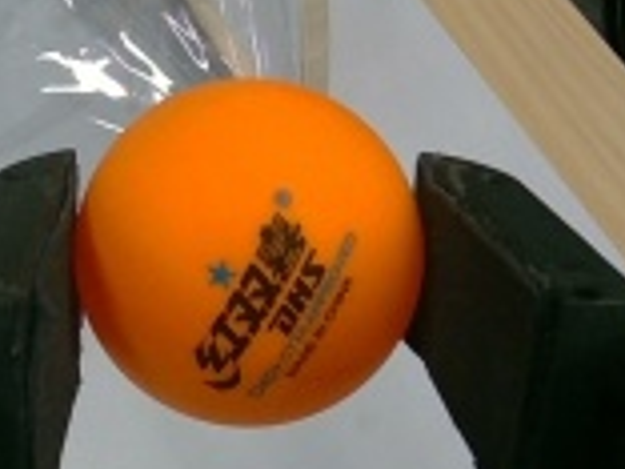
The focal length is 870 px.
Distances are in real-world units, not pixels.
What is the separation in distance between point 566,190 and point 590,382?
342 mm

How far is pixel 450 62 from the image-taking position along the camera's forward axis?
1.363 feet

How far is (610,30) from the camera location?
140.7 cm

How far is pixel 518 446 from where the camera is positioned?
0.259 feet

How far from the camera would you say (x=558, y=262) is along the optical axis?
7.9cm

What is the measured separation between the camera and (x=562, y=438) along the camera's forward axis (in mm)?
78

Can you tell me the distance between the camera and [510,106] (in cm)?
43.7

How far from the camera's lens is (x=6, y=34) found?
351 millimetres

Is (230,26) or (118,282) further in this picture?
(230,26)

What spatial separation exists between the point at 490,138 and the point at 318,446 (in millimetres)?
163

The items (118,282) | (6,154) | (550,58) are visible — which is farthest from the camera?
(550,58)

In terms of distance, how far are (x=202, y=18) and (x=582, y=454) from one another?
32.9 cm

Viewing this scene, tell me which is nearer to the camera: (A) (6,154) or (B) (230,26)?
(A) (6,154)

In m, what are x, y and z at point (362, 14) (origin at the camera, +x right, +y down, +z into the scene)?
(0.022, -0.104, 0.413)

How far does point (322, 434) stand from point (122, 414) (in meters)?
0.07

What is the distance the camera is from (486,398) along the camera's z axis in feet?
0.28

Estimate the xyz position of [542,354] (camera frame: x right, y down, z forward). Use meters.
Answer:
(0.018, 0.010, 0.075)
